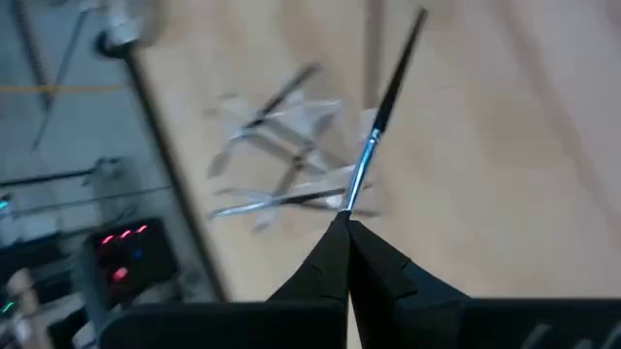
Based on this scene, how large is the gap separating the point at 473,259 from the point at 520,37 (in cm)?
17.5

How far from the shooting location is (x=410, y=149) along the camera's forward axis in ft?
0.94

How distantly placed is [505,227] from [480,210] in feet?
0.07

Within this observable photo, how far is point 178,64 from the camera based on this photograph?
1.629ft

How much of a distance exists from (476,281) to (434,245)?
0.04 m

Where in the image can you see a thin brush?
[380, 111]

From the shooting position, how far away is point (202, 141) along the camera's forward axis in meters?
0.49

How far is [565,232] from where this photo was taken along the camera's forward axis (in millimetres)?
223

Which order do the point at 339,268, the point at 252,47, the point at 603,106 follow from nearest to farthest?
1. the point at 339,268
2. the point at 603,106
3. the point at 252,47

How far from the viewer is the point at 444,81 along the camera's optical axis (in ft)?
0.85

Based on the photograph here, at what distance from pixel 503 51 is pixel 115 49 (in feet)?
2.03

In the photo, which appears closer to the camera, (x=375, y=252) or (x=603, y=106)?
(x=375, y=252)

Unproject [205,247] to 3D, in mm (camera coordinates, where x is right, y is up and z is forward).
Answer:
(-181, -118, 527)

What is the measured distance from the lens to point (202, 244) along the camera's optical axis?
1.745 ft

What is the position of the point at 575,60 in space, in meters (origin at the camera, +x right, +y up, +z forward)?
(0.175, 0.078, 0.207)

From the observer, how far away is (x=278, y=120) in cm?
38.4

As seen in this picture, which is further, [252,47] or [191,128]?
[191,128]

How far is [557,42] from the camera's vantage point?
212 mm
